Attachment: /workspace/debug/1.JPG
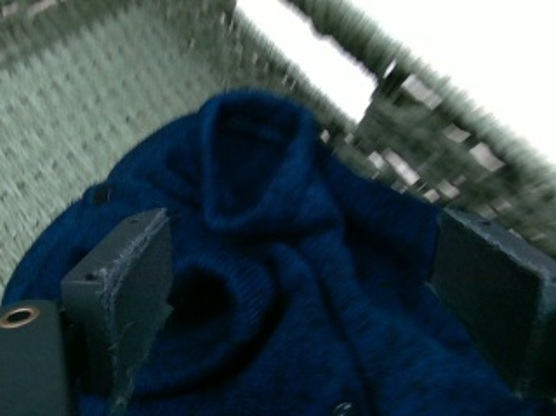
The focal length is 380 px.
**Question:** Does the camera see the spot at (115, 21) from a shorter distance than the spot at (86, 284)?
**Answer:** no

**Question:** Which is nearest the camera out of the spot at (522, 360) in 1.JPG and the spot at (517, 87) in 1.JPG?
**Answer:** spot at (522, 360) in 1.JPG

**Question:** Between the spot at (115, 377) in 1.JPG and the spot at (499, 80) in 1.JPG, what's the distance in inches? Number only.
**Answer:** 11.3

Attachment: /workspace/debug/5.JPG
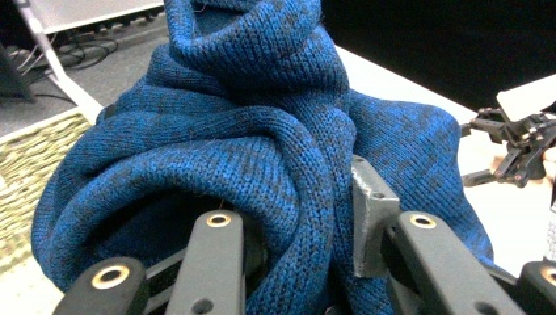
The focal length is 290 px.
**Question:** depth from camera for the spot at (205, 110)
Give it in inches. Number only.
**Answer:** 4.3

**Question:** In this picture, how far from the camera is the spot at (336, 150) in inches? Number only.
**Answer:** 3.8

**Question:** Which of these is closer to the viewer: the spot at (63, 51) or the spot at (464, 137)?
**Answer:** spot at (464, 137)

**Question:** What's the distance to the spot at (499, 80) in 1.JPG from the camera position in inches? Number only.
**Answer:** 10.1

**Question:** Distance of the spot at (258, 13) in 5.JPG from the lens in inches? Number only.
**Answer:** 3.4

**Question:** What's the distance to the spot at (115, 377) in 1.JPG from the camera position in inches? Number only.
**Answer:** 2.6

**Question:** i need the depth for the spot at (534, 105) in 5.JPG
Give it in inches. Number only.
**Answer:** 14.1

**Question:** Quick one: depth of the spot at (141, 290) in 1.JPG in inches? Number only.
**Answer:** 3.2

